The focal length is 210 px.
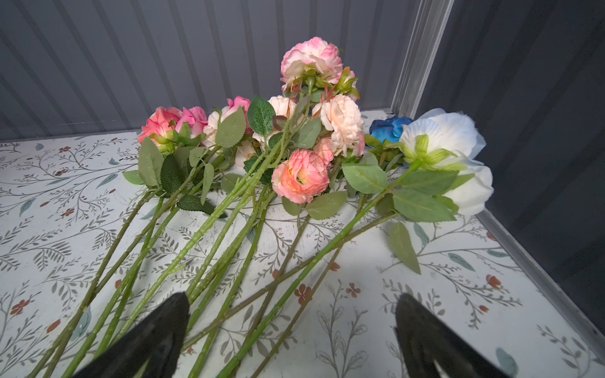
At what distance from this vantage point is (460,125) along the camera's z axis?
0.717 ft

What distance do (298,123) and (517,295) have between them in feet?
0.85

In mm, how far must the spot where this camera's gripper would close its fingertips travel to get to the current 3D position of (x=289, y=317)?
102

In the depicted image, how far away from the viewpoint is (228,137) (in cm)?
26.2

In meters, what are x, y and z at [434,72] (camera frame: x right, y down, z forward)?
(0.252, -0.186, 0.376)

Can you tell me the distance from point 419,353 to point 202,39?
0.46 meters

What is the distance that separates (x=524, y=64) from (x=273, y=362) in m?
0.38

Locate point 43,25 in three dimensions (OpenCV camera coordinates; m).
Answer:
(-0.399, -0.239, 0.337)

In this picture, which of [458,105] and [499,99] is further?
[458,105]

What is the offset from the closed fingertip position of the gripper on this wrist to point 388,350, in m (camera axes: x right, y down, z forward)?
(0.074, 0.069, 0.068)

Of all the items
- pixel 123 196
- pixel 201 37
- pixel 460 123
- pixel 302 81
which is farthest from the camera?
pixel 201 37

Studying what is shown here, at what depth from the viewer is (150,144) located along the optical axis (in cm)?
26.7

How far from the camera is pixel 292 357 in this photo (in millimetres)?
162

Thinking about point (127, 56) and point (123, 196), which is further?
point (127, 56)

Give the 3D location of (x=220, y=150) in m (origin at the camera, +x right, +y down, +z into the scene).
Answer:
(-0.102, -0.045, 0.296)

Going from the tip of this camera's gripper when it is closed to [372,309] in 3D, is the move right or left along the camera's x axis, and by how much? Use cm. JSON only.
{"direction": "right", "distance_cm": 6.8}

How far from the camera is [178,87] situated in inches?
16.14

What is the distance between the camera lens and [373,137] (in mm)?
294

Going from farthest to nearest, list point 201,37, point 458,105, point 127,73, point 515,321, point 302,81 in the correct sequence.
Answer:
1. point 127,73
2. point 201,37
3. point 458,105
4. point 302,81
5. point 515,321

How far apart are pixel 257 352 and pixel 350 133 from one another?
21.5 centimetres

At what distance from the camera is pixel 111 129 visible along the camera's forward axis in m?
0.45

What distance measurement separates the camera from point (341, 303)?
0.19m

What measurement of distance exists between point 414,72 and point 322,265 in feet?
1.28

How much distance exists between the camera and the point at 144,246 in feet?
0.73

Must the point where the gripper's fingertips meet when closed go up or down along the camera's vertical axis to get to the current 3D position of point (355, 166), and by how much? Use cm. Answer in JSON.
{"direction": "up", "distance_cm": 7.1}

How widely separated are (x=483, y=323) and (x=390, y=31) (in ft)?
1.34

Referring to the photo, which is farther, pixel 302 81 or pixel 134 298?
pixel 302 81
